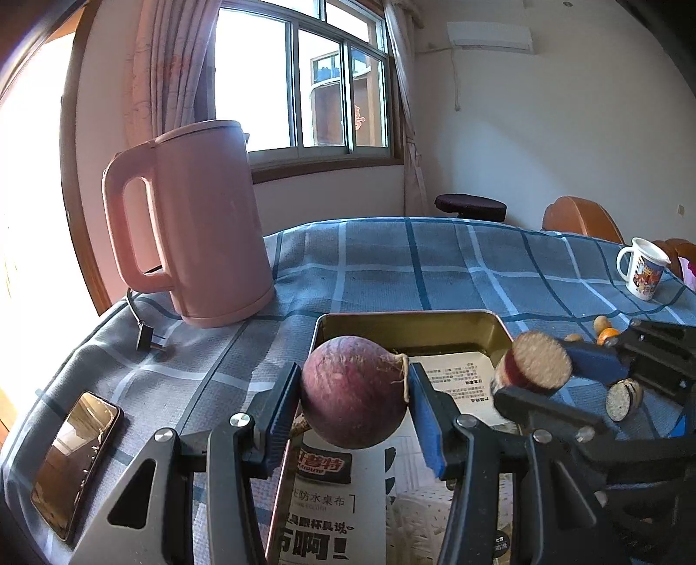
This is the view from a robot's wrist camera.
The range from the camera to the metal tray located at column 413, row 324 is 21.6cm.
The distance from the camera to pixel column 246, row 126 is 101.1cm.
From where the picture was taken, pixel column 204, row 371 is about 21.2cm away.
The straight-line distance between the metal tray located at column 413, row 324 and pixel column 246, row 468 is 17.8cm.
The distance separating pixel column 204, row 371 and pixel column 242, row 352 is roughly 4.3cm.
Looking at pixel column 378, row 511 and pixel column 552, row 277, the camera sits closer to pixel column 378, row 511.
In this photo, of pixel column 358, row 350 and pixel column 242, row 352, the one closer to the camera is pixel column 358, row 350.
